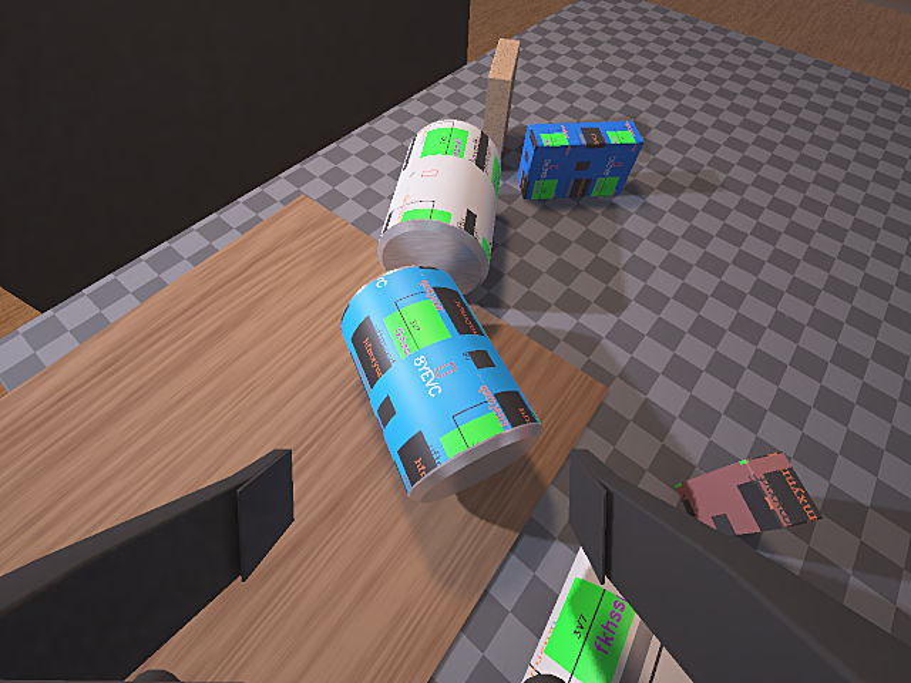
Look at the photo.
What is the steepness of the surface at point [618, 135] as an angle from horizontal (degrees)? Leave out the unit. 2
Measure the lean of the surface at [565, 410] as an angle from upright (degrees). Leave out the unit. 90
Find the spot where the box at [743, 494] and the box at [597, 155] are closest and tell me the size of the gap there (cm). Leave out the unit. 24.6
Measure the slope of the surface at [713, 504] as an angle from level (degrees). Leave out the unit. 90
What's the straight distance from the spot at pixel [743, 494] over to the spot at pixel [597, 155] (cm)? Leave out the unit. 26.1
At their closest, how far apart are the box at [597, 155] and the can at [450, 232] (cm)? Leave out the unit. 2.9
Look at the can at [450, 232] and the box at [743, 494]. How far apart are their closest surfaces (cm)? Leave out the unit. 16.7
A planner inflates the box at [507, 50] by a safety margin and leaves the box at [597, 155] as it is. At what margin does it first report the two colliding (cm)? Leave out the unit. 1.9
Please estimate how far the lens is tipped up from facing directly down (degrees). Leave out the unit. 30
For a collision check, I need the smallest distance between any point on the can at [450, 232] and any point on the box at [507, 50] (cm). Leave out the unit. 4.8
